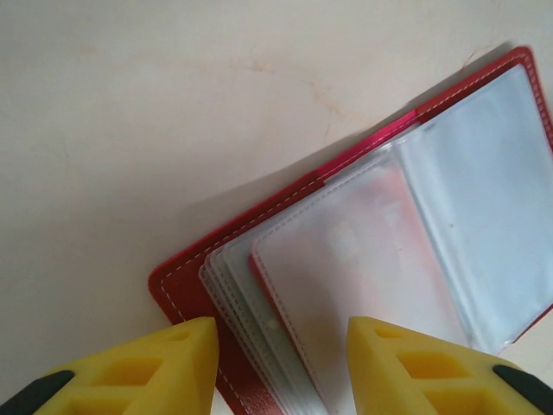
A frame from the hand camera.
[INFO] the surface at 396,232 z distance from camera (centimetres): 12
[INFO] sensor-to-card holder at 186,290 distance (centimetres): 9
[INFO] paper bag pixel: Not visible
